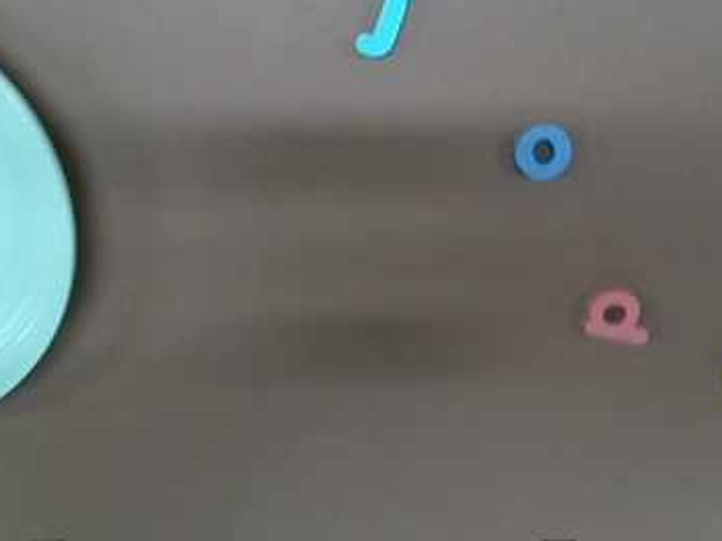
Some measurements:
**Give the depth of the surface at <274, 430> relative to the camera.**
approximately 15.6 inches

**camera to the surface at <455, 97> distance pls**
approximately 13.8 inches

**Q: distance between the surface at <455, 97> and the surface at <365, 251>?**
approximately 3.2 inches

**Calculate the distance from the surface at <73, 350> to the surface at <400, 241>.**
approximately 6.4 inches

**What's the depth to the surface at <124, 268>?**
approximately 14.4 inches

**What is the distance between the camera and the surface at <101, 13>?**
approximately 12.9 inches

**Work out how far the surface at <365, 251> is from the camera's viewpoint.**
approximately 14.6 inches

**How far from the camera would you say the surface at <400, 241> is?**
approximately 14.6 inches

